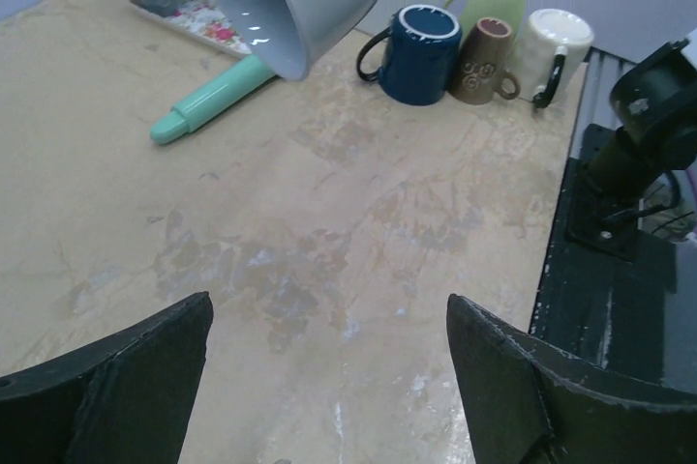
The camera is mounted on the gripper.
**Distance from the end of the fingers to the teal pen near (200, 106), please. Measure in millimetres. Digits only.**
360

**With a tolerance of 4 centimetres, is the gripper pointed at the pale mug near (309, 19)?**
no

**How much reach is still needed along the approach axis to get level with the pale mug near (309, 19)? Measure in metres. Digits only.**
0.095

